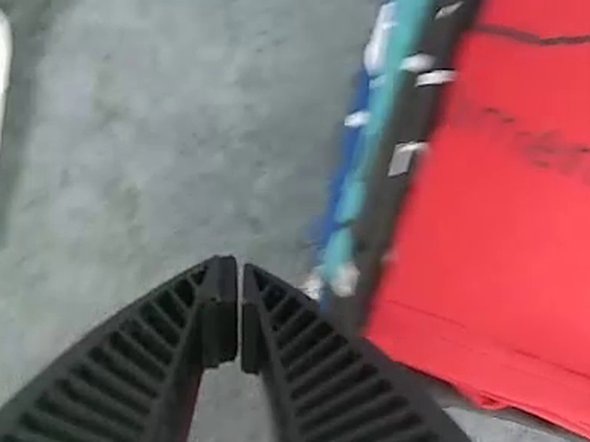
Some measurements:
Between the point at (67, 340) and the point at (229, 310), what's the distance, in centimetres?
17.5 centimeters
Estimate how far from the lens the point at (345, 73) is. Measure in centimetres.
Roughly 27.9 centimeters.
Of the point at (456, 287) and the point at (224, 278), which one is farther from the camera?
The point at (456, 287) is farther.
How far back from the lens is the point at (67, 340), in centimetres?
The point at (67, 340) sits about 27.8 centimeters away.
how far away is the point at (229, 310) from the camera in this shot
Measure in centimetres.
12.5 centimeters from the camera.
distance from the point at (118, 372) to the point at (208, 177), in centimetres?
17.8 centimeters or so.
